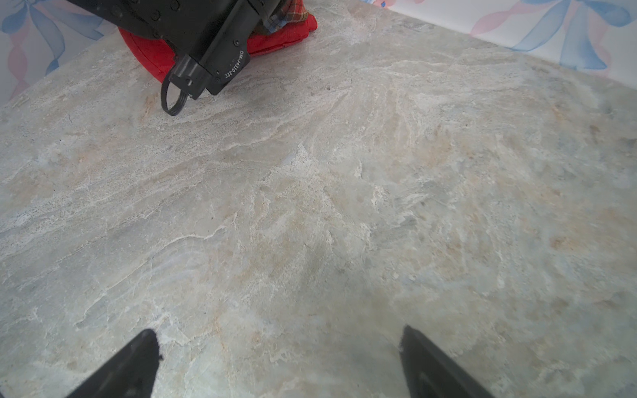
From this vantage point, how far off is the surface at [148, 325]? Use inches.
9.1in

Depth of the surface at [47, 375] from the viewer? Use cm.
20.5cm

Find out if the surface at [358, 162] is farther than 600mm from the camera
nope

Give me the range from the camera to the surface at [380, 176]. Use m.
0.329m

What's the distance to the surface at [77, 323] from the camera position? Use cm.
22.4cm

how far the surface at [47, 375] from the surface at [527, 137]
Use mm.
588mm

